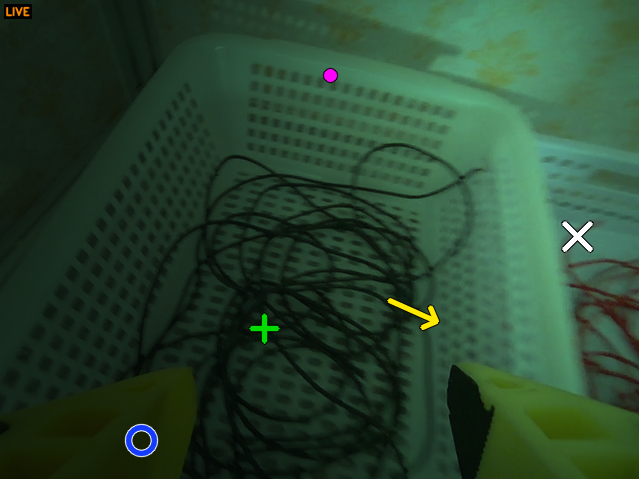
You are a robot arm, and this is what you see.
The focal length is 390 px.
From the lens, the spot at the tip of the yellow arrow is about 11.2 in away.
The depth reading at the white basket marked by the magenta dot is 11.8 in.
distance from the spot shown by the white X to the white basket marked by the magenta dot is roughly 10.6 in
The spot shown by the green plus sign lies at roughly 10.7 in from the camera.
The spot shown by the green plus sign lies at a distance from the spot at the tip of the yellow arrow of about 4.9 in.
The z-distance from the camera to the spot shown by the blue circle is 2.7 in.
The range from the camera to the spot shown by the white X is 14.2 in.
